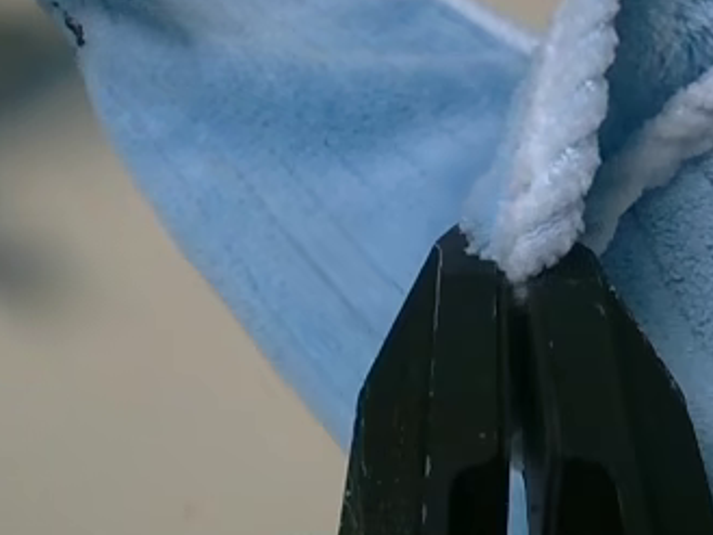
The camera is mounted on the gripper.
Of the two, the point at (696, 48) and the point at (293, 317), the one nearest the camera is the point at (696, 48).
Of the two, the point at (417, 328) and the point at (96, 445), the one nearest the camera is the point at (417, 328).
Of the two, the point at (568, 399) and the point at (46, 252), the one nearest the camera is the point at (568, 399).
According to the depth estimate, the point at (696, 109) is 14 cm from the camera.
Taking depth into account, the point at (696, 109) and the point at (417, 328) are 7 cm apart.
